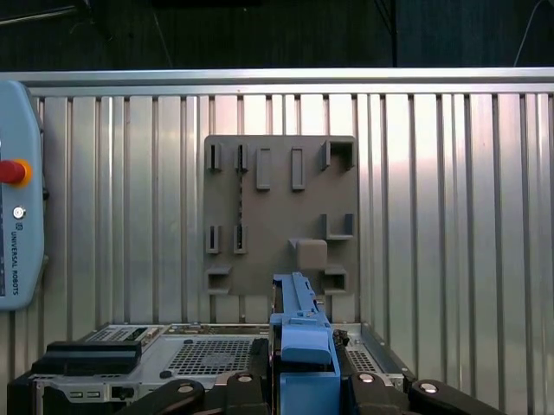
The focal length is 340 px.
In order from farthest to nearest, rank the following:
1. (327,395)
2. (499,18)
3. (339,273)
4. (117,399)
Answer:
(499,18), (339,273), (117,399), (327,395)

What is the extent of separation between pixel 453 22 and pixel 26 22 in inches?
60.17

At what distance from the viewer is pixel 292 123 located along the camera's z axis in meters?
0.472

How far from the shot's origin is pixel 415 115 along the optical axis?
474mm

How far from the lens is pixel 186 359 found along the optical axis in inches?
13.65

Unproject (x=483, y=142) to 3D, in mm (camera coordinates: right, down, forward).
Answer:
(288, -97, 473)

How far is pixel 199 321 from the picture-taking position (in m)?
0.464

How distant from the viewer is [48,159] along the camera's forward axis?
0.469 metres

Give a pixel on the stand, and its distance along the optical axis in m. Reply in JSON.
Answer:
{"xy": [280, 216], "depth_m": 0.462}

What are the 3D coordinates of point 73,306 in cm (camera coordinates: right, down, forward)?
(-28.0, 13.1, 46.5)

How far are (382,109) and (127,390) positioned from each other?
0.447 m

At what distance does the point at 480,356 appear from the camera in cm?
46.9

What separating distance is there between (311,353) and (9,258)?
464 millimetres

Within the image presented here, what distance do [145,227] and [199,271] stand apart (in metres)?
0.095

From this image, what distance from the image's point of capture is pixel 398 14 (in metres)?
1.314

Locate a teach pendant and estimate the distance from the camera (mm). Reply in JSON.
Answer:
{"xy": [17, 190], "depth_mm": 426}

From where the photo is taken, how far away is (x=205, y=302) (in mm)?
465

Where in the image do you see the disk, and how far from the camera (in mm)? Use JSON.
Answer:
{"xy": [301, 334], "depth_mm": 127}

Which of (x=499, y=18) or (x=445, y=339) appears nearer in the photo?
(x=445, y=339)

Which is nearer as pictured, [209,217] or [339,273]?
[339,273]
